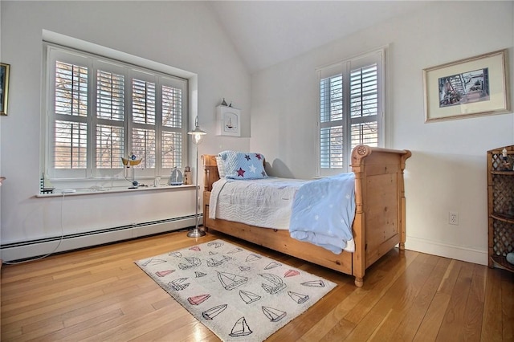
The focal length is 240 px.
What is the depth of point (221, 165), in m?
3.068
